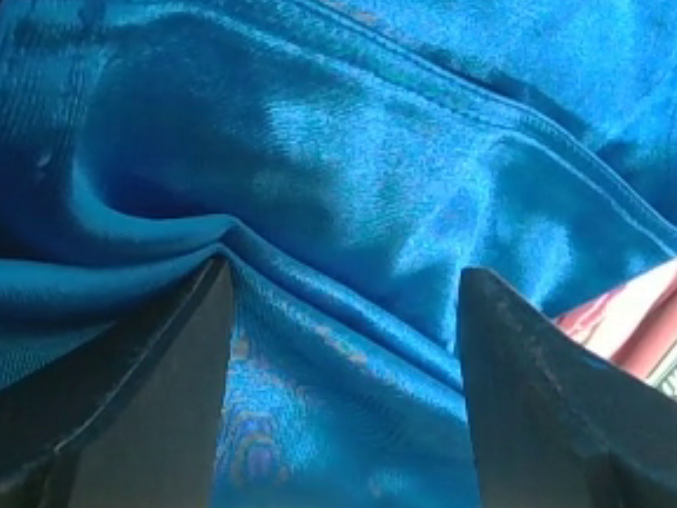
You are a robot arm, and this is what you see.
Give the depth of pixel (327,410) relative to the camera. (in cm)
19.6 cm
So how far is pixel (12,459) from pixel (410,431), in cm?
14.7 cm
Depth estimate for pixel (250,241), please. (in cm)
15.0 cm
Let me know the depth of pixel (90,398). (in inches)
3.6 in
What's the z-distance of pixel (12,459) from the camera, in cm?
7.3 cm
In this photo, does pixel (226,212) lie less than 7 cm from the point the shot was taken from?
No
